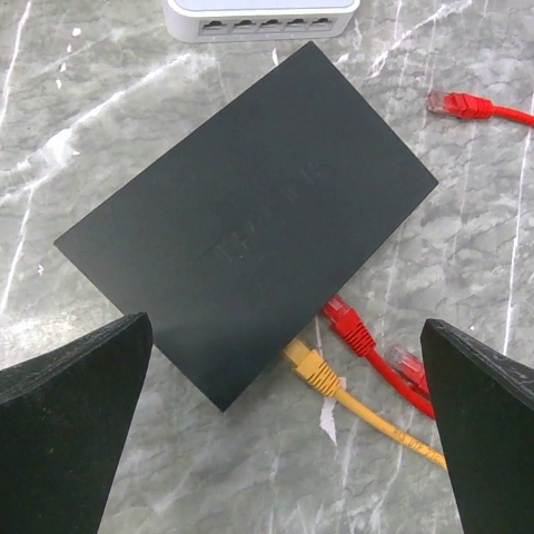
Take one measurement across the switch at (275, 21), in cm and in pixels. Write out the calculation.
Physical size ≈ 10.0 cm
Edges: (165, 21), (349, 21)
Size in pixels = 349 − 165 = 184 px
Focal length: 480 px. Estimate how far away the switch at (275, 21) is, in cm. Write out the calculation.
Depth = focal length × physical size / size in pixels = 480 × 10.0 / 184 = 26.1 cm
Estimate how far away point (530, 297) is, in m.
0.288
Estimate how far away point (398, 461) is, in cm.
24.7
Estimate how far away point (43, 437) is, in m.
0.091
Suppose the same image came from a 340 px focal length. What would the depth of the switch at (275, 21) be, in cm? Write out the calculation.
Depth = focal length × physical size / size in pixels = 340 × 10.0 / 184 = 18.5 cm
